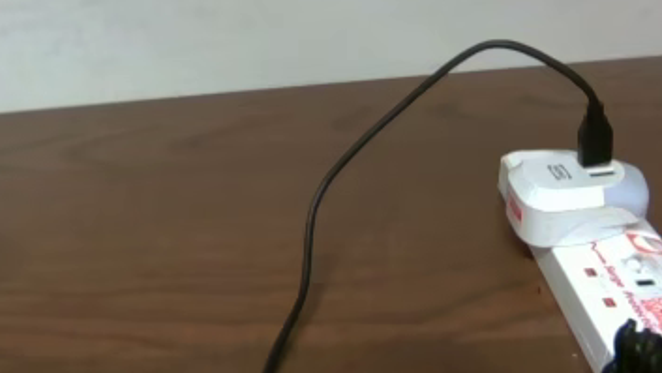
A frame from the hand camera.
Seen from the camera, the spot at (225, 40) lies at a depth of 58.3 centimetres.
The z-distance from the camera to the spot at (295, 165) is 47.9 centimetres.
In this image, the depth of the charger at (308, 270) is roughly 36.7 centimetres.
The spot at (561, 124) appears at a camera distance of 50.0 centimetres.
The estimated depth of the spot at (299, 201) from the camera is 43.9 centimetres.
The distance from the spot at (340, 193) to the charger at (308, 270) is 9.0 centimetres.
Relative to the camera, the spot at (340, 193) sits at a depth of 44.2 centimetres.
